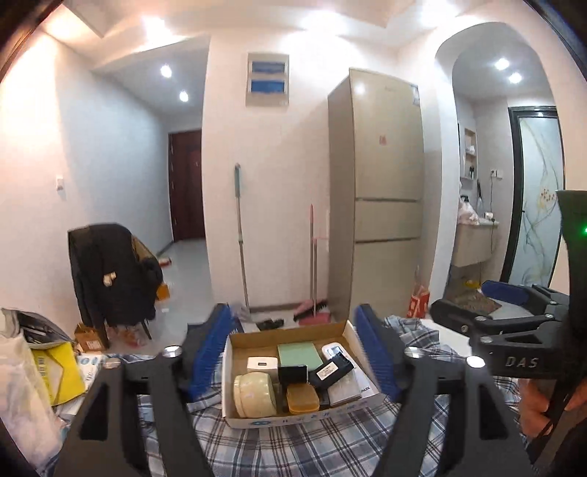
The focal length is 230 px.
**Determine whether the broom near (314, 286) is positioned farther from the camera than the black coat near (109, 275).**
Yes.

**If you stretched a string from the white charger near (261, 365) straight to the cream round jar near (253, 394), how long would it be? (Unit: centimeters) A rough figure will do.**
Somewhere around 6 centimeters.

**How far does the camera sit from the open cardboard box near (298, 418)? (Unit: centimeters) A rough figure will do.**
Around 24 centimeters.

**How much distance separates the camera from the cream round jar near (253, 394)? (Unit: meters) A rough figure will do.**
The camera is 0.24 meters from the cream round jar near (253, 394).

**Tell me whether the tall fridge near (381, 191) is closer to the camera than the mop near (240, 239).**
Yes.

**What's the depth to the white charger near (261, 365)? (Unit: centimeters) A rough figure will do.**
Estimated at 29 centimeters.

